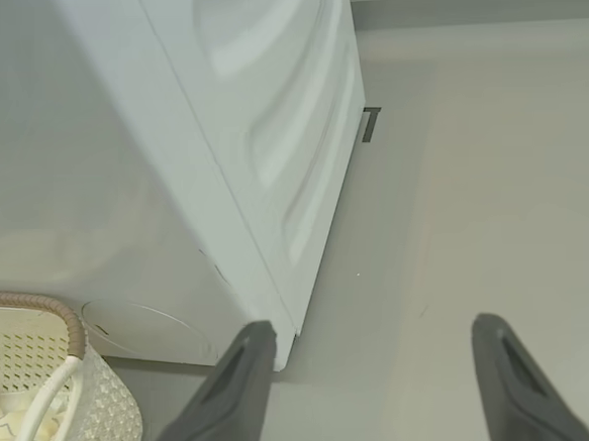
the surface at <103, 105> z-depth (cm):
26.1
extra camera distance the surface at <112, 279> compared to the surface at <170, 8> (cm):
9.7
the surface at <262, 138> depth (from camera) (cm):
41.5
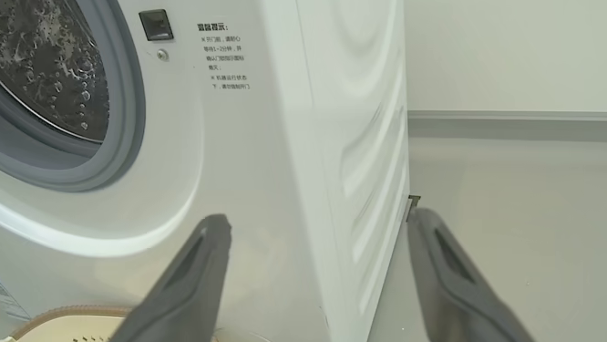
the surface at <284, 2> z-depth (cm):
30.6
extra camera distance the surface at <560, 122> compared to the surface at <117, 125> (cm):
61.9
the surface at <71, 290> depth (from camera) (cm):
60.9
